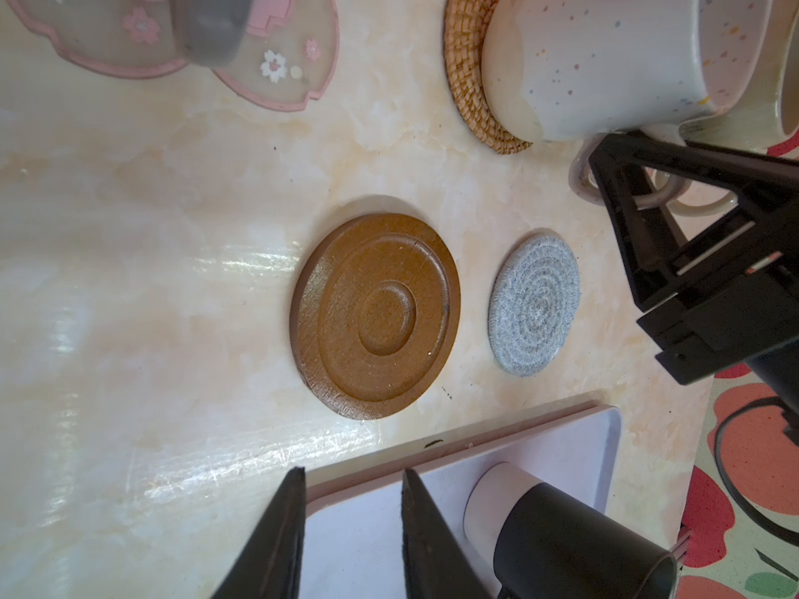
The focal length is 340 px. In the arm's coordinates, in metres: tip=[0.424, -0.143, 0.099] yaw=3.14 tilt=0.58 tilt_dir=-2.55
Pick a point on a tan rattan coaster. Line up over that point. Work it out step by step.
Tan rattan coaster: pixel (466, 94)
Where the gripper would land: (267, 377)
Gap right in the picture ≈ 0.121 m
Gap up in the picture ≈ 0.142 m
Picture right, in the arm's axes = (cos(yaw), sin(yaw)) = (cos(3.14), sin(3.14)) = (-1.000, 0.002)
Picture up, in the arm's axes = (-sin(yaw), cos(yaw)) = (-0.002, -1.000)
Move = gap right × picture right + gap up × picture up = 0.121 × (-1.000, 0.002) + 0.142 × (-0.002, -1.000) = (-0.121, -0.142) m
Goal = tip + move = (0.424, -0.143) + (-0.121, -0.142) = (0.303, -0.285) m
Length of the move = √((-0.121)² + (-0.142)²) = 0.187 m
Lined up before the move (within 0.02 m)? 0.187 ≥ 0.02, so no
